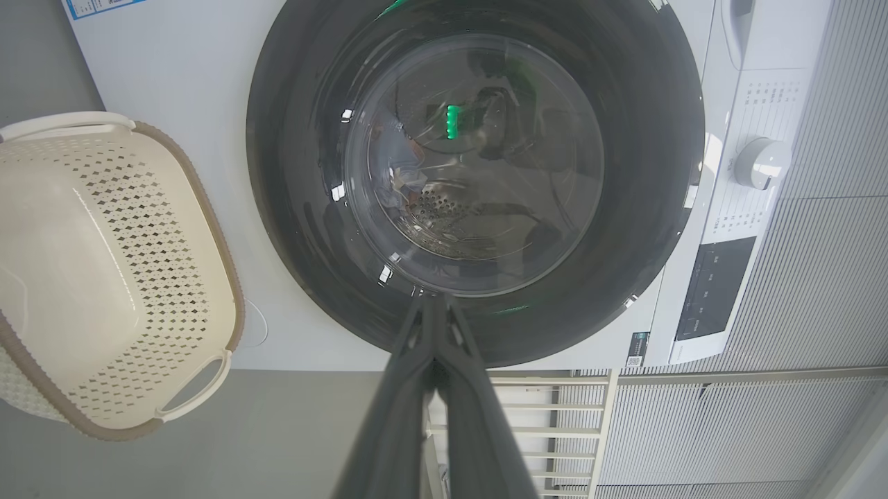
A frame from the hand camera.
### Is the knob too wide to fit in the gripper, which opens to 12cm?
no

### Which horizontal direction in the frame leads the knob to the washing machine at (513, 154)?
left

